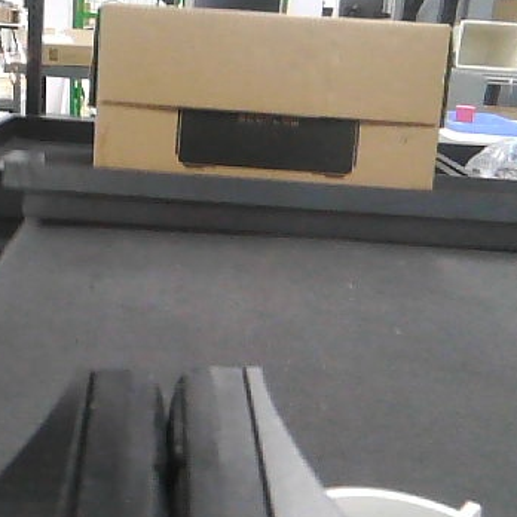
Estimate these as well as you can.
The maximum extent of the box located at column 232, row 92 is roughly 0.460 m.
Width-wise, the box located at column 232, row 92 comes in at 0.216 m.
The depth of the box located at column 232, row 92 is 0.981 m.
